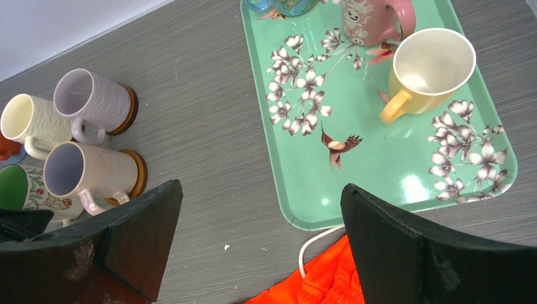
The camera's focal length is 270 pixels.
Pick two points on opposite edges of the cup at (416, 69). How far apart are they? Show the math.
Actual size ≈ 7.9 cm
Opposite edges: (398, 47), (442, 101)
Size in pixels = √((442 − 398)² + (101 − 47)²) = 70 px
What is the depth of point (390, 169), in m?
0.388
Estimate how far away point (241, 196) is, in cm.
45.3
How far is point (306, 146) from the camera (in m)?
0.430
